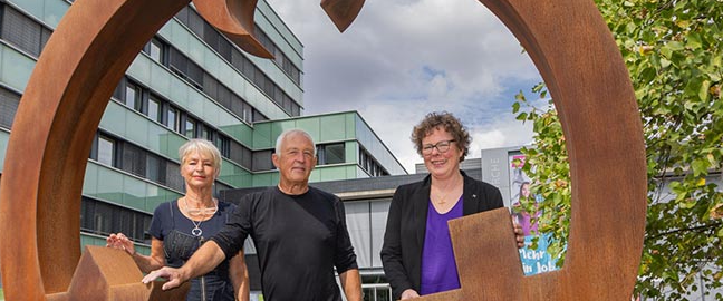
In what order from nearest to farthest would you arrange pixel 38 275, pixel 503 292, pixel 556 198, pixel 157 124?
pixel 503 292 → pixel 38 275 → pixel 556 198 → pixel 157 124

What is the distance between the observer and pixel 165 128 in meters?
26.4

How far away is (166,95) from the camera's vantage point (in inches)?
1054

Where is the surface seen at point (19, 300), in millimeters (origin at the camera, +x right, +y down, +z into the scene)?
(-1348, 591, 2629)

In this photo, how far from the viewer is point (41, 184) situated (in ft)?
8.86

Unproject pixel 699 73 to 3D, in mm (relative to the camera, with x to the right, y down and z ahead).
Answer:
(2144, -491, 4487)

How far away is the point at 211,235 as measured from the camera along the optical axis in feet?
11.3

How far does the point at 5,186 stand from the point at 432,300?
5.89 ft

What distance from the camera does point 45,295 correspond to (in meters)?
2.58

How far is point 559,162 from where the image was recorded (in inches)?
247

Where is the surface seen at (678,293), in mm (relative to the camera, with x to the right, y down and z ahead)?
(3038, 1379, 6676)

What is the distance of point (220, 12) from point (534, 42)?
3.65 feet

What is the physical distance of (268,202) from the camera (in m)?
3.17

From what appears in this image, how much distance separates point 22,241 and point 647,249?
492 centimetres

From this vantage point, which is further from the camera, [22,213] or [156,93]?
[156,93]

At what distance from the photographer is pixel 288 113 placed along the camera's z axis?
140 feet

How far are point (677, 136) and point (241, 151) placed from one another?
30408mm

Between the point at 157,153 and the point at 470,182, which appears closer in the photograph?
the point at 470,182

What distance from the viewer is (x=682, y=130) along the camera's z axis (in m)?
5.44

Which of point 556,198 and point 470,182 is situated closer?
point 470,182

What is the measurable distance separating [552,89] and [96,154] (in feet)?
72.3

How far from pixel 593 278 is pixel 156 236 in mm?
2328

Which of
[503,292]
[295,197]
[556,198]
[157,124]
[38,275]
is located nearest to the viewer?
[503,292]
